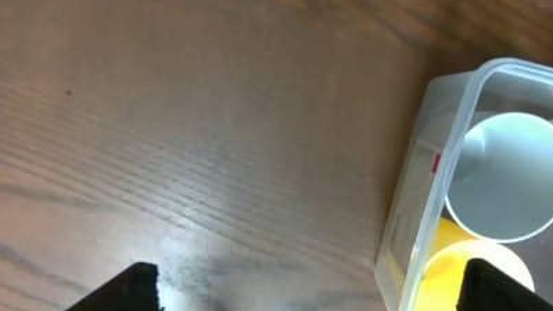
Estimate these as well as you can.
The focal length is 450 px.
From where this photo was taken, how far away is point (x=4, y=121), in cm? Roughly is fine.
It's about 32 centimetres away.
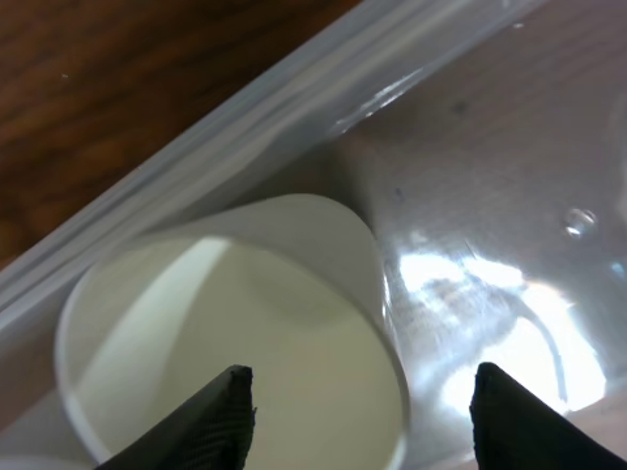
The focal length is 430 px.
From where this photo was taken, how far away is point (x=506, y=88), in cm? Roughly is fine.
It's about 14 centimetres away.
